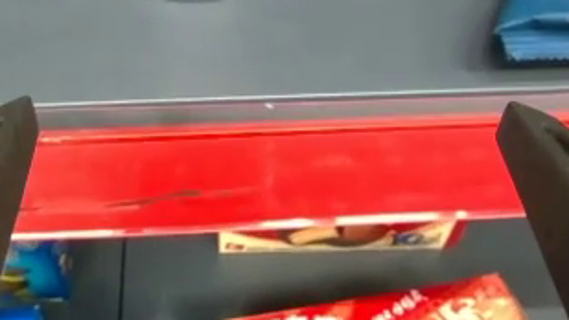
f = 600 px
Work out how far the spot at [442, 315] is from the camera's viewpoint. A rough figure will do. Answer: 49 centimeters
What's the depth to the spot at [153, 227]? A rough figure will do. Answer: 21 centimeters
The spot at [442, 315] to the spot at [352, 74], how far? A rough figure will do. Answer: 32 centimeters
